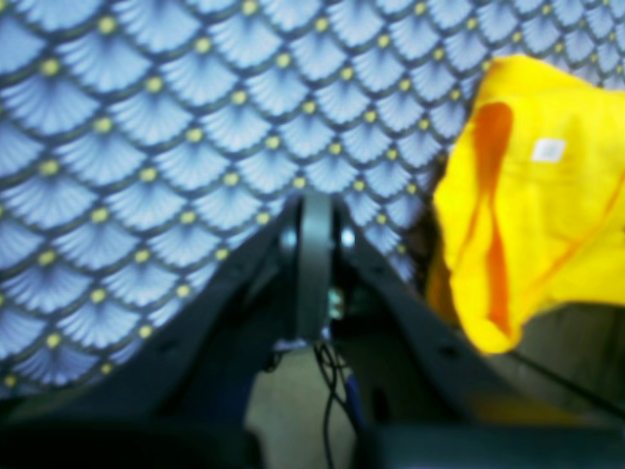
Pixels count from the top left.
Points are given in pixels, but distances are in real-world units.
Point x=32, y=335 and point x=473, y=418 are 0.191 m apart.
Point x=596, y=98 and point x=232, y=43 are 0.212 m apart.
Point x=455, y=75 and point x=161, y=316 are 0.219 m apart.
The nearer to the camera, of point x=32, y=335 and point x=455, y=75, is point x=32, y=335.
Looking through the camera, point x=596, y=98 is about 0.212 m away.
